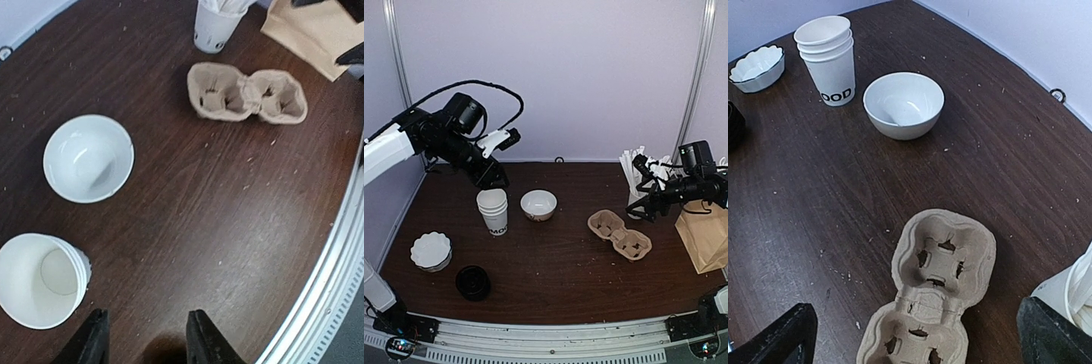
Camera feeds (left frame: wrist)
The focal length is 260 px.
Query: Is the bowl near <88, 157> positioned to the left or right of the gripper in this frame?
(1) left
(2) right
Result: 1
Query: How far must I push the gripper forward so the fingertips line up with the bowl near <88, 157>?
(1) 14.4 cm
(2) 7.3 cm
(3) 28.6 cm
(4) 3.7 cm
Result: 3
